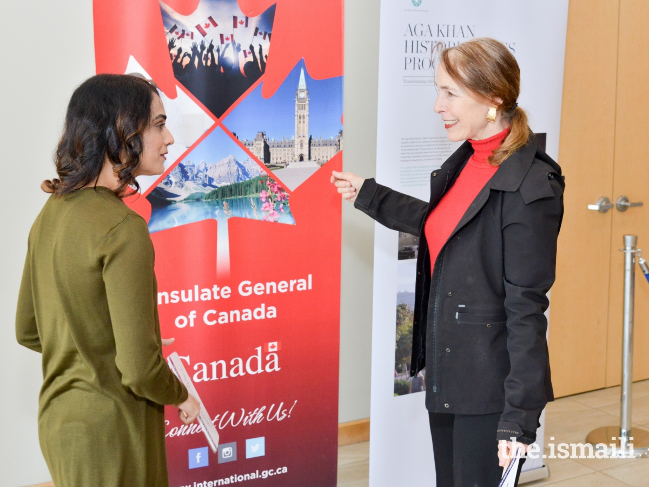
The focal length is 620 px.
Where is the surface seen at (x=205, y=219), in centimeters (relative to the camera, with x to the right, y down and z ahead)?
(-44, -9, 225)

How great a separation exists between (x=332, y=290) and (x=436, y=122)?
781 mm

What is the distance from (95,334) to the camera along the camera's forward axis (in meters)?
1.30

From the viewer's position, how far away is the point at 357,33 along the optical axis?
2.97 metres

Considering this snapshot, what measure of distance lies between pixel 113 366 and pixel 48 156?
4.58 feet

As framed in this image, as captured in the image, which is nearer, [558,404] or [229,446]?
[229,446]

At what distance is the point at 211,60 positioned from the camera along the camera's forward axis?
7.12ft

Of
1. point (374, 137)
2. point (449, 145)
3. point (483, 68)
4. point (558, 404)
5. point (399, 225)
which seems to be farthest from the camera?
point (558, 404)

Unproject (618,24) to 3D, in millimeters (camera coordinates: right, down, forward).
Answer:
(1744, -1296, 3661)

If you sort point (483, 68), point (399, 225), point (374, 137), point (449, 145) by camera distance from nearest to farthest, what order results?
point (483, 68) → point (399, 225) → point (449, 145) → point (374, 137)

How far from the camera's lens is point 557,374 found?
3.84m

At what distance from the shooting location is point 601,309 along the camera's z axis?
3.90m

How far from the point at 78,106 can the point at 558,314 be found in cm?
321

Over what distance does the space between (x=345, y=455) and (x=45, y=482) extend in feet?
4.54

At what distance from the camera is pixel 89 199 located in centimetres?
128

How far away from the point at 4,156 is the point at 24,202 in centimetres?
19

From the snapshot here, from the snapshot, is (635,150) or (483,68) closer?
(483,68)

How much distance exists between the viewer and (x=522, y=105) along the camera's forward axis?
2.59 m

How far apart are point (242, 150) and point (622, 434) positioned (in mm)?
2492

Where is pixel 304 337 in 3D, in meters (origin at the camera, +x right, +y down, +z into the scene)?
(-0.08, 0.38, 2.48)

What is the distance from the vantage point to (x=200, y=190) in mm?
2226

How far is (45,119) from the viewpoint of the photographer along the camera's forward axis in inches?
94.1

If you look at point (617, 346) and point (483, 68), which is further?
point (617, 346)
